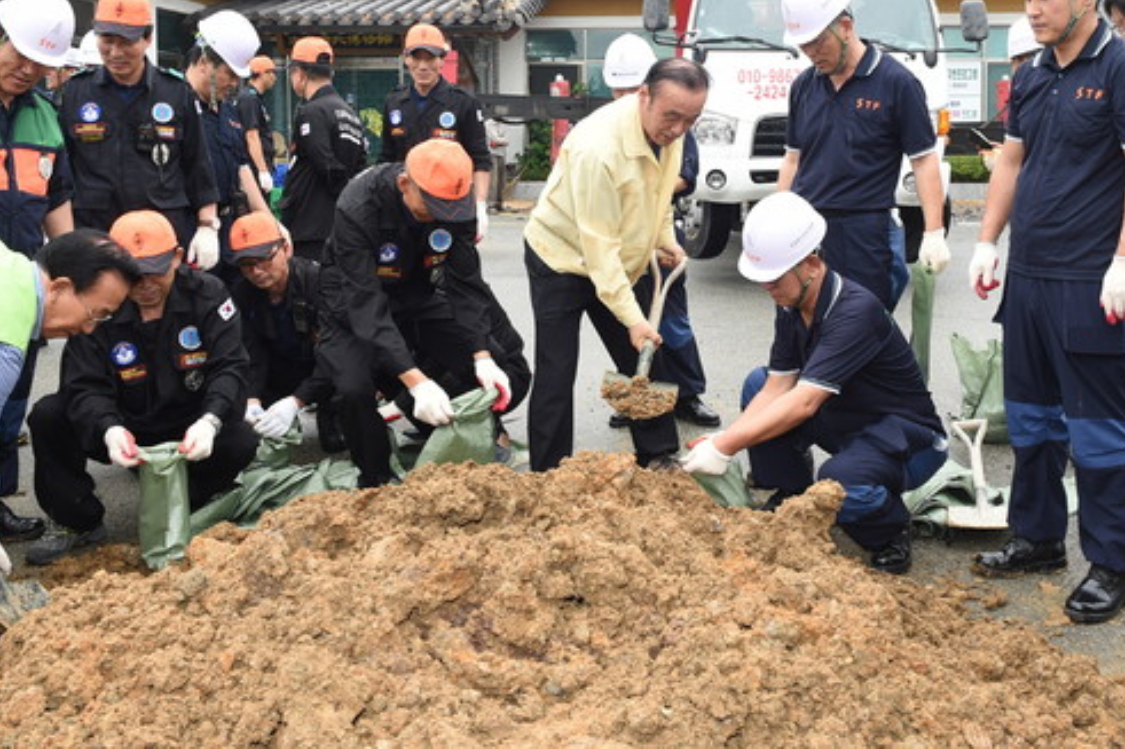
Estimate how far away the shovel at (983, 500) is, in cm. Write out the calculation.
Edge pixels: (978, 418), (978, 530)
Physical size ≈ 37.0 cm
Size in the image = 530 - 418 = 112 px
Focal length ≈ 1270 px
Depth = focal length · physical size / size in the image = 1270 · 37.0 / 112 = 419.6 cm
